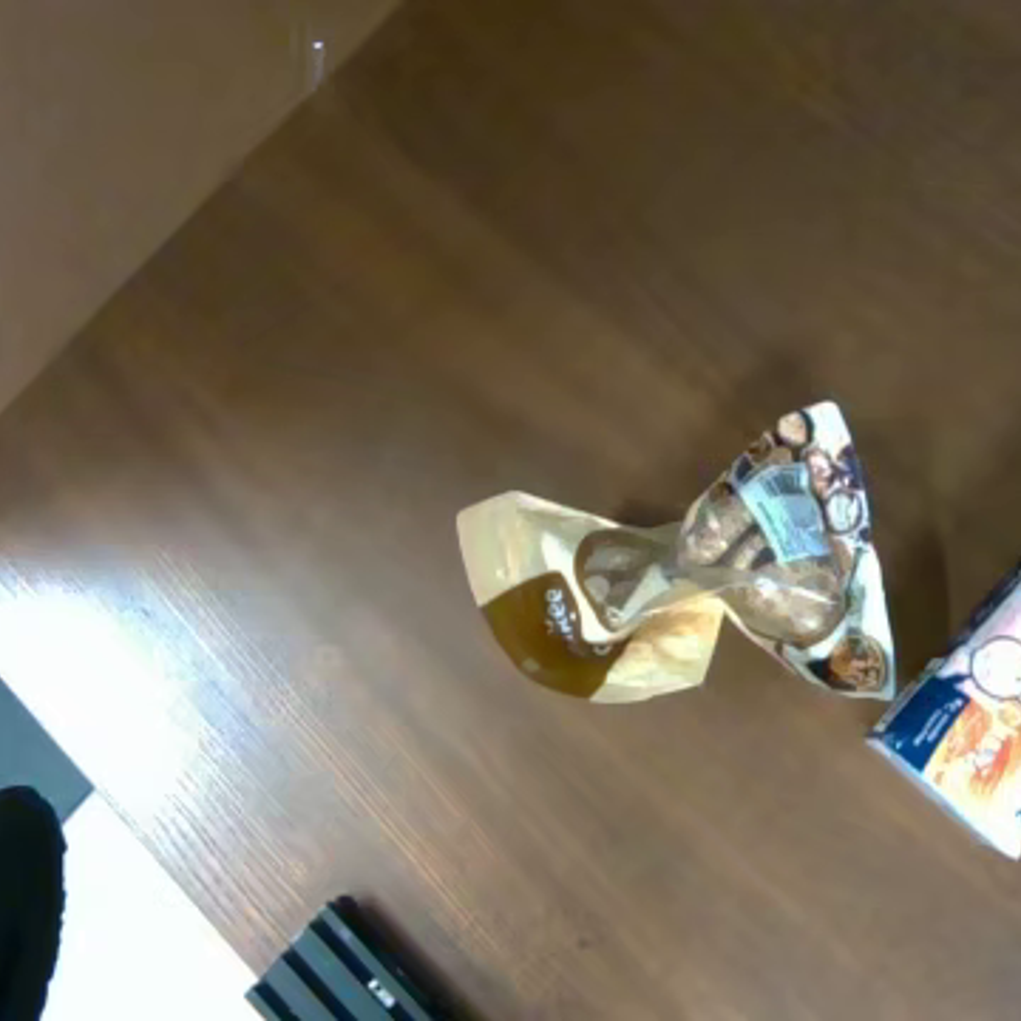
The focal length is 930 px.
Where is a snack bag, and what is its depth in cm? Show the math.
Position in the image: (602, 597)
Opposite edges: (498, 639), (873, 545)
Span in the image = √((873 − 498)² + (639 − 545)²) = 387 px
True span ≈ 18.1 cm
Depth = focal length × true span ÷ span in the image = 930 × 18.1 ÷ 387 = 43.5 cm
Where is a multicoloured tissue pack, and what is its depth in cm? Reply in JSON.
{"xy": [1019, 707], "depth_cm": 39.3}
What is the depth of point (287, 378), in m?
0.537
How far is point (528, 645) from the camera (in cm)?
43.0
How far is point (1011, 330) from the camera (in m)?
0.488
